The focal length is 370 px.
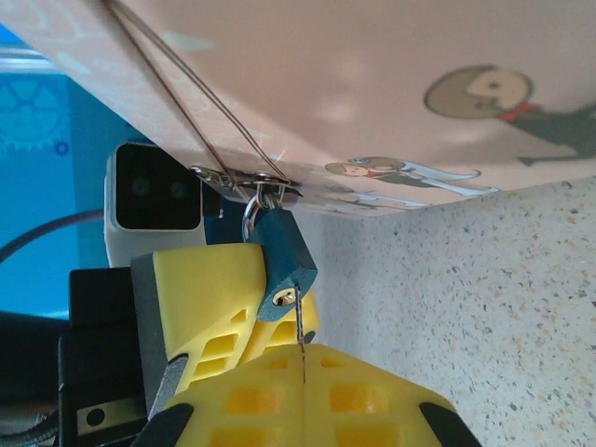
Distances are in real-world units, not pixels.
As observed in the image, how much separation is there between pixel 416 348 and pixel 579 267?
0.144 metres

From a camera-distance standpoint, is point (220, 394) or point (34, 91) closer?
point (220, 394)

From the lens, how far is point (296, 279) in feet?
0.325

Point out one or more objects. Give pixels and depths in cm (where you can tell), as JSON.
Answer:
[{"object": "hasp", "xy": [242, 177]}, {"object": "key", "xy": [301, 349], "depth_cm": 8.6}, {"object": "padlock", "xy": [282, 261], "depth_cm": 10.0}]

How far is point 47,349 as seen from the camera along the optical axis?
19.3cm

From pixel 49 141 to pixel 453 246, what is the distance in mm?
797

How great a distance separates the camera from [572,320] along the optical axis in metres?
0.143

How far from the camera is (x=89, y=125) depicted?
0.736 metres

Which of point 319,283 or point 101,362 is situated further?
point 319,283

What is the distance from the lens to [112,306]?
14.8cm

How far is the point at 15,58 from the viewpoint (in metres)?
0.691

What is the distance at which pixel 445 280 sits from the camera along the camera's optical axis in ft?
0.731

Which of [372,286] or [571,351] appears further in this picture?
[372,286]

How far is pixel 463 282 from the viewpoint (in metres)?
0.206

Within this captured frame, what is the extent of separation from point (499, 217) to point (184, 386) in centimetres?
15.7

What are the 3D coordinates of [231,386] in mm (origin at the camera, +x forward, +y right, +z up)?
(71, -13, -31)

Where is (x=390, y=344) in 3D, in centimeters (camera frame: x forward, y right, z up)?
(30.3, 7.6, -9.7)

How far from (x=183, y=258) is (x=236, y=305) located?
0.023 metres
